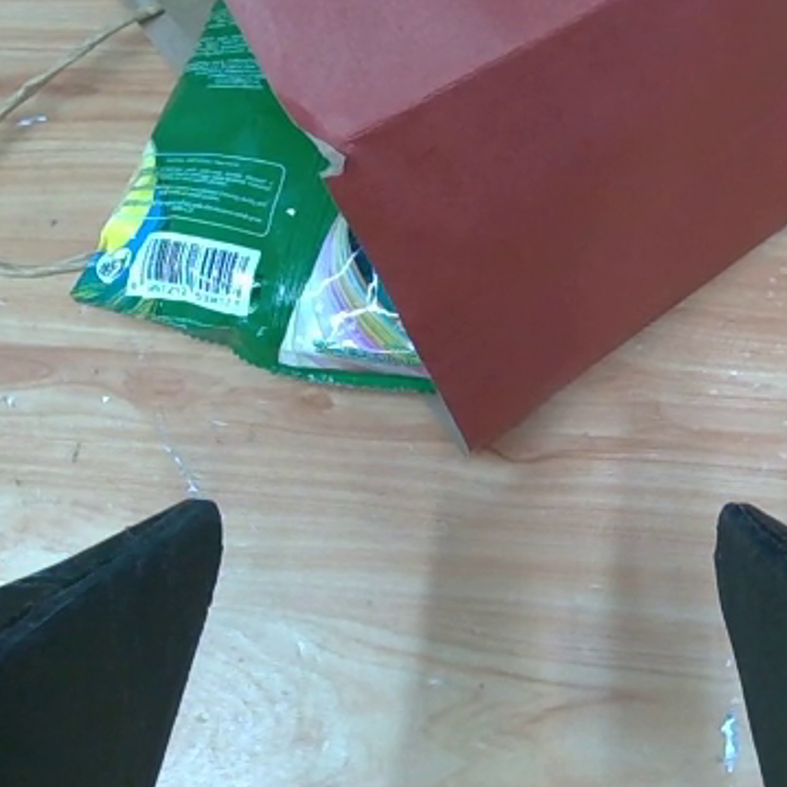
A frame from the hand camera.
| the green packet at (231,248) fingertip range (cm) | 12.0 |
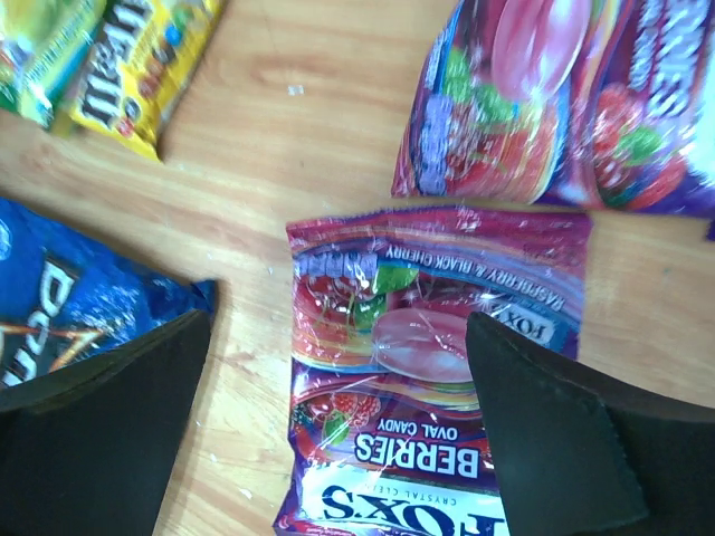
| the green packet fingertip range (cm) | 25.4 |
